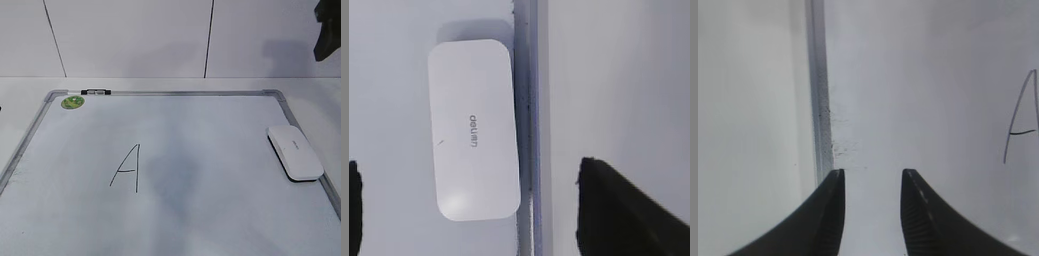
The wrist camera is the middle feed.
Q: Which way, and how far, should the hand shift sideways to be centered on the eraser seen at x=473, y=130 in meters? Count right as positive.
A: +0.007
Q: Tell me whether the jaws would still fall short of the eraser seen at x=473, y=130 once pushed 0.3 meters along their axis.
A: no
